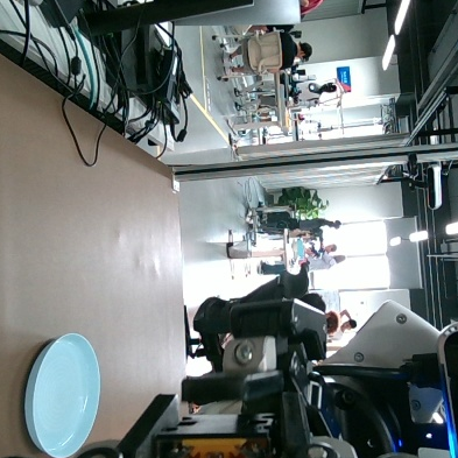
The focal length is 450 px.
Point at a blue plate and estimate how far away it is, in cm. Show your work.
Location: (61, 402)
Opposite edges: (56, 457), (68, 334)
Span in pixels = sqrt((68 - 56)**2 + (457 - 334)**2) = 124 px
True span ~ 18.3 cm
Depth = focal length * true span / span in pixels = 450 * 18.3 / 124 = 66.4 cm
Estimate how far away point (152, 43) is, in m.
1.07
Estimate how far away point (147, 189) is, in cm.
117.2
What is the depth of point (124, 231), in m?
1.01
